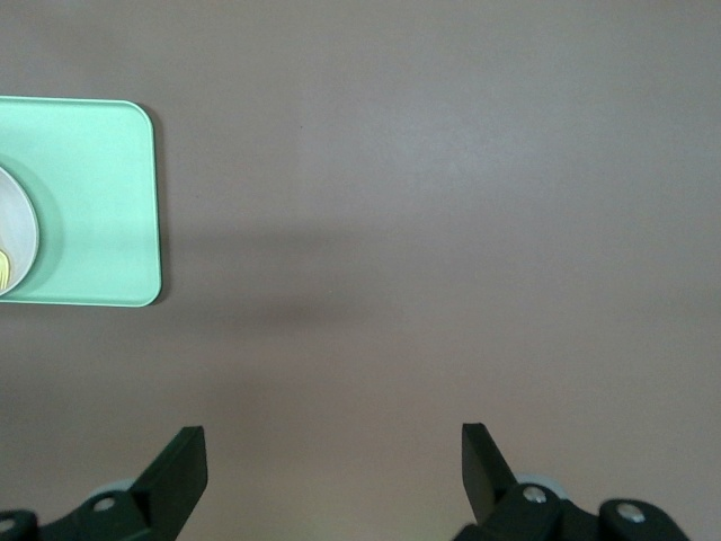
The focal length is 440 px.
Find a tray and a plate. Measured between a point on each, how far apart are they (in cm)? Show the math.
Tray: pixel (81, 154), depth ≈ 55.6 cm
Plate: pixel (18, 222), depth ≈ 57.1 cm
Gap in the image plane ≈ 12.7 cm
Depth gap = 57.1 - 55.6 = 1.5 cm
Total distance = sqrt(gap in the image plane^2 + depth gap^2) = sqrt(12.7^2 + 1.5^2) = 12.8 cm
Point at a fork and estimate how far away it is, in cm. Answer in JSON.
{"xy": [3, 258], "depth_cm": 57.6}
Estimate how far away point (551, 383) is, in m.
0.61
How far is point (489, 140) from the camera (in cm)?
54.4
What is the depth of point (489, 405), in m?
0.62
